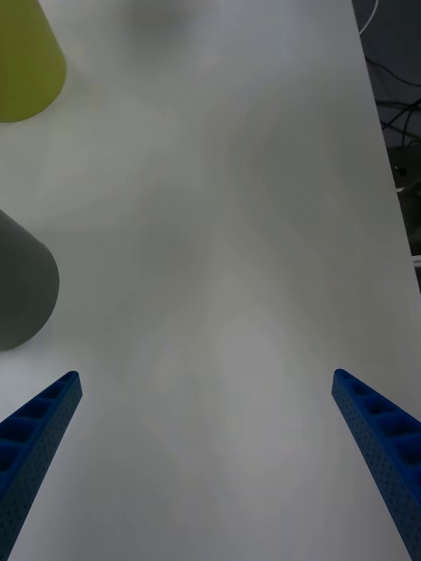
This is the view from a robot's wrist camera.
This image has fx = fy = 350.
Input: Find the distance between the surface at (124, 0) and the camera. Give it in centimeters.
Output: approximately 52.9 centimeters
Input: how far apart the surface at (78, 126) and the surface at (227, 337)
Give it in centimeters.
Output: approximately 36.4 centimeters
Input: Next: the surface at (78, 126) or the surface at (244, 330), which is closer to the camera?
Output: the surface at (244, 330)
Input: In this picture, how far from the camera is the surface at (45, 324), in centimeters?
Output: approximately 43.0 centimeters
